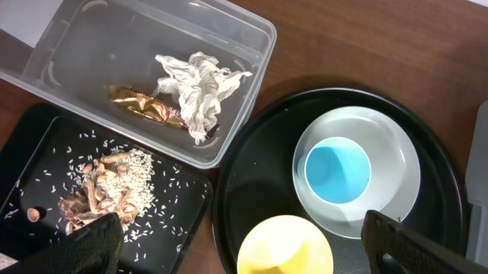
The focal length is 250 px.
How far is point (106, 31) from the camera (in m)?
0.377
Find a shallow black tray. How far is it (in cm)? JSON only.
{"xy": [255, 193], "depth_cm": 36.1}
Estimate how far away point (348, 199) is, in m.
0.286
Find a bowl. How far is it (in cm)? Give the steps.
Position in the image: (360, 124)
Endpoints: (298, 194), (412, 145)
Span in pixels = sqrt((412 - 298)^2 + (194 - 145)^2) = 124 px
True span: about 18.7 cm
Distance from the camera = focal length * true span / span in pixels = 250 * 18.7 / 124 = 37.7 cm
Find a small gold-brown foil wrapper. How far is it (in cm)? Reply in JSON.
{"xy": [139, 103], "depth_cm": 33.9}
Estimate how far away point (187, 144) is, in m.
0.355
